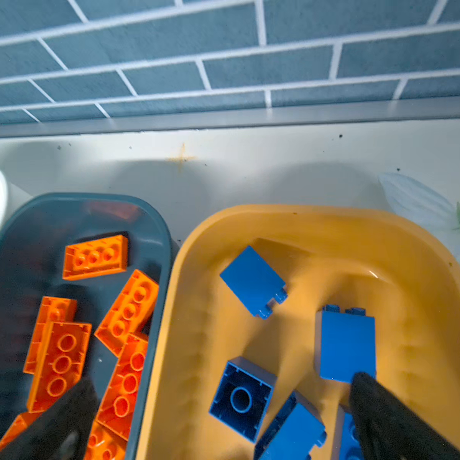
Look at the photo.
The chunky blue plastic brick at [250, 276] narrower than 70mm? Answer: yep
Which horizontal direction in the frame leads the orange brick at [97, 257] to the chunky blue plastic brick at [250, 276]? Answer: right
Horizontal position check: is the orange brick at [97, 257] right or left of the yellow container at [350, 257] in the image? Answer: left
